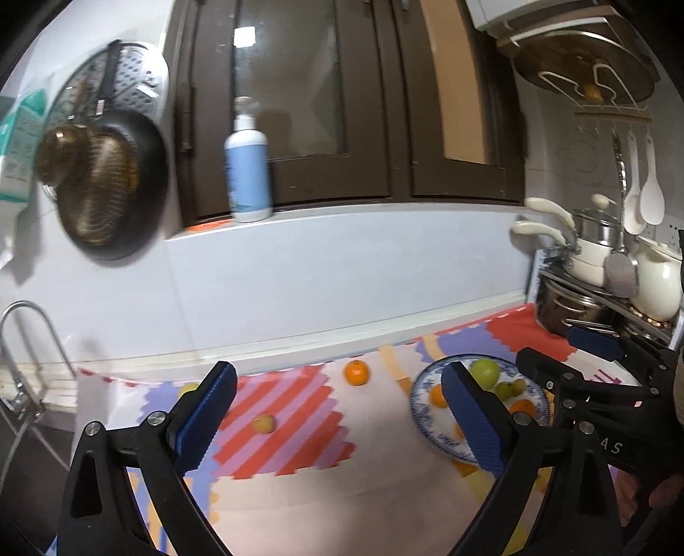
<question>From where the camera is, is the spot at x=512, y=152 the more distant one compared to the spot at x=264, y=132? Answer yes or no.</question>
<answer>Yes</answer>
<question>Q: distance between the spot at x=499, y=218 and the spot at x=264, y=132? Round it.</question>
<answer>I get 46 centimetres.</answer>
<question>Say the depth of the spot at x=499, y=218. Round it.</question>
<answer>Looks like 44 centimetres.</answer>
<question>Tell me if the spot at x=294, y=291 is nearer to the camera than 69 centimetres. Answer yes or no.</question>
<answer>Yes</answer>
